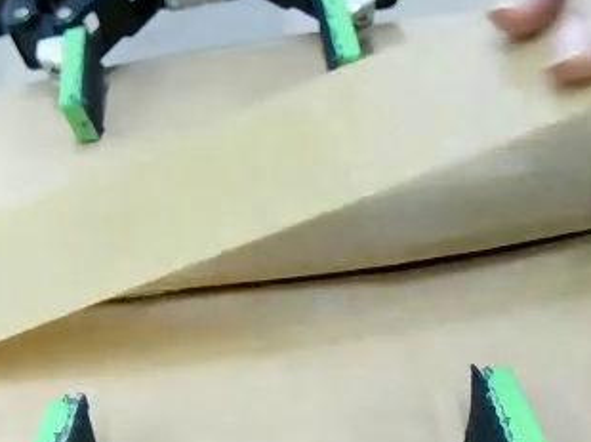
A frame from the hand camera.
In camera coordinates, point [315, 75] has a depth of twenty-five centimetres.
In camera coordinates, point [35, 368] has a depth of eighteen centimetres.
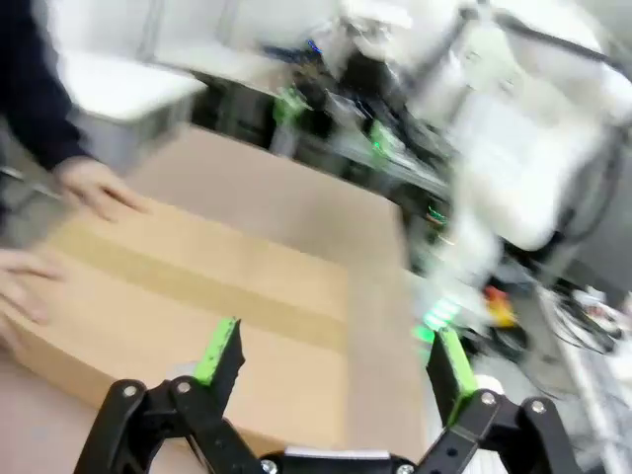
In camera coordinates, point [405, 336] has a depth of fifty-six centimetres.
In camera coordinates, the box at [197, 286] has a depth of thirty-six centimetres.
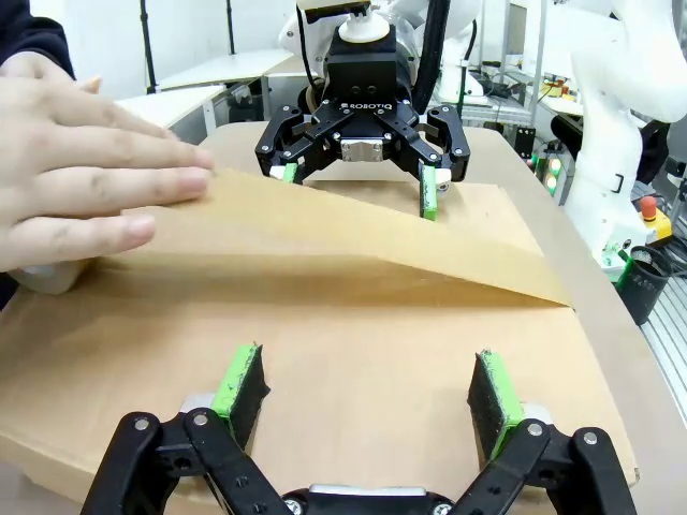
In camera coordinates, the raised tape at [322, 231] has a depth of eighteen centimetres.
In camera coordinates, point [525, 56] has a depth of one hundred seventy centimetres.
